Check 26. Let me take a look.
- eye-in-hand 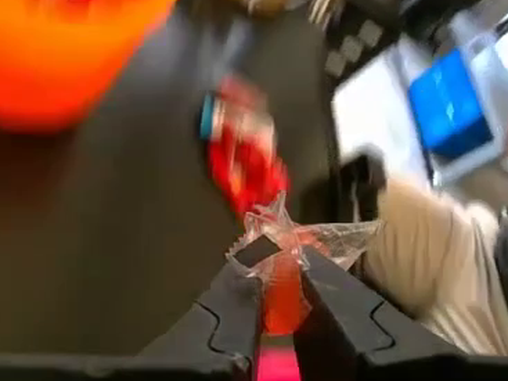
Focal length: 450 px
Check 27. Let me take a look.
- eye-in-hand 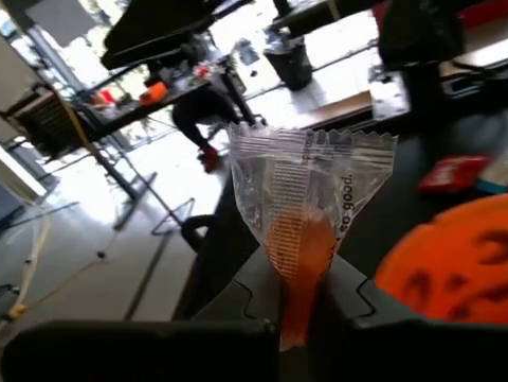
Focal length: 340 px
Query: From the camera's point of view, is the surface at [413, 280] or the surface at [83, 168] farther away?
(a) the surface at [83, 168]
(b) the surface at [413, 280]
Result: (a)
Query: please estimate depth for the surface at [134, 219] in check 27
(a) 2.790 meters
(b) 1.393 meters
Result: (a)
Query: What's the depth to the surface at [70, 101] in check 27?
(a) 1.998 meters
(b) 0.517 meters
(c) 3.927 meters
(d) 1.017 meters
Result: (a)
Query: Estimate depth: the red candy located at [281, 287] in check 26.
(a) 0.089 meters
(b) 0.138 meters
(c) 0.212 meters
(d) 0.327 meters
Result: (a)
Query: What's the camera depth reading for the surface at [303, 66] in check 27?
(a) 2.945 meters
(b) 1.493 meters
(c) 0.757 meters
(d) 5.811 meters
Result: (a)
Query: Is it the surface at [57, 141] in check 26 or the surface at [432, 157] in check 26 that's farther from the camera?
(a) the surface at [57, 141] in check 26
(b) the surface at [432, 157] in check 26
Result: (b)
